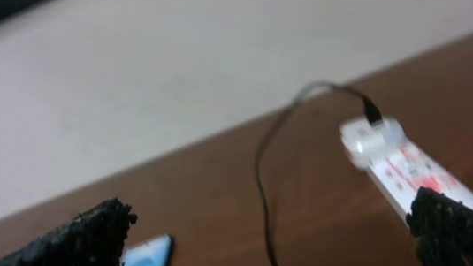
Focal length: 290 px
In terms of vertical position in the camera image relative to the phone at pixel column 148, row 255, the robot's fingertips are further up.
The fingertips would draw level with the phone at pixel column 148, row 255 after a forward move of 188 mm.
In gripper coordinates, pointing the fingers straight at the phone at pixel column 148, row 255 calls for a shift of 146 mm to the left and 246 mm down.
